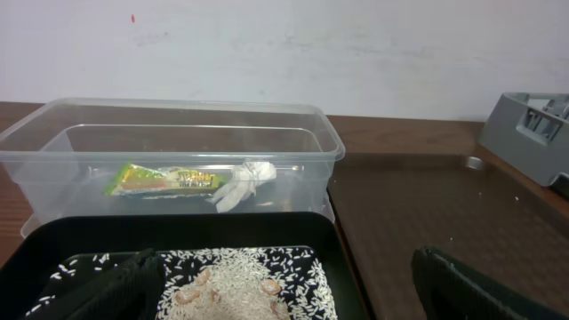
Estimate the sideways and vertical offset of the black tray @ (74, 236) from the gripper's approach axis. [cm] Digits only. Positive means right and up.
(-19.4, -10.5)
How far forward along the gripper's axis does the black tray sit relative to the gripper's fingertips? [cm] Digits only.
13.3
